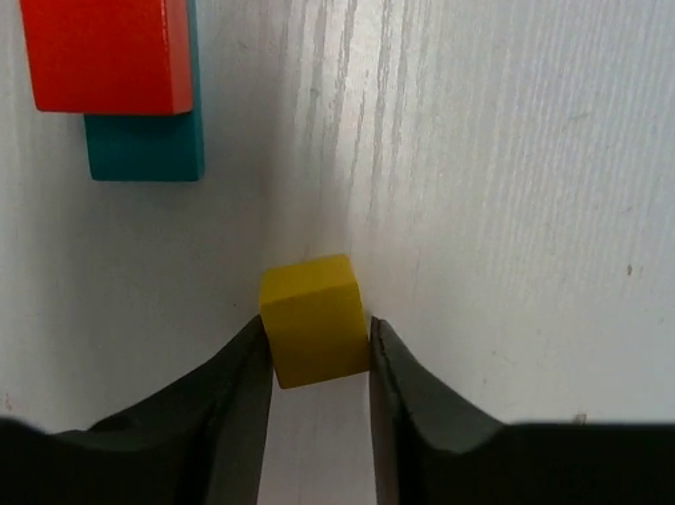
1. Which is the more faraway one, the teal bar located at (x=146, y=152) or the red bar located at (x=106, y=25)?
a. the red bar
b. the teal bar
b. the teal bar
2. Relative to the camera, is the spot at (x=244, y=456) nearer than the spot at (x=624, y=43)?
a. Yes
b. No
a. Yes
3. Relative to the camera, is the yellow cube located at (x=314, y=319) nearer than the spot at (x=275, y=391)?
a. No
b. Yes
b. Yes
4. Say how far the teal bar located at (x=146, y=152) is from the yellow cube located at (x=314, y=319).
a. 3.9 cm
b. 5.6 cm
c. 11.7 cm
d. 8.1 cm
b. 5.6 cm
